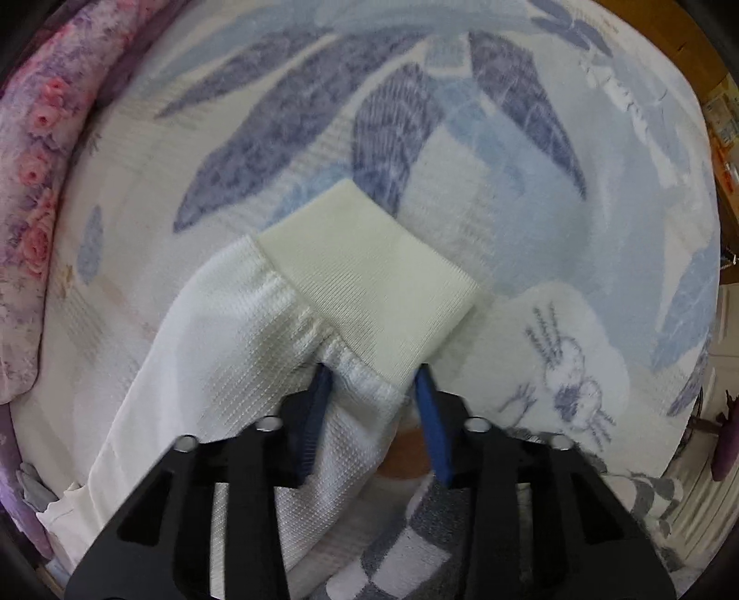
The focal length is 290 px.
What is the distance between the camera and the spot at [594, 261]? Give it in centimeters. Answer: Estimated at 15.3cm.
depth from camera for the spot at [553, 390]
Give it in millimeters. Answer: 153mm or so.
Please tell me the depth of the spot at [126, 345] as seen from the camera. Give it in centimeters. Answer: It's roughly 15.9cm from the lens.
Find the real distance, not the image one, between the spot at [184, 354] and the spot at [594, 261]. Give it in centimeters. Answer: Around 27.3cm, point to point.
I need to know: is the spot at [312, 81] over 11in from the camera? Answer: No
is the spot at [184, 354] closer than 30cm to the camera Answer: Yes
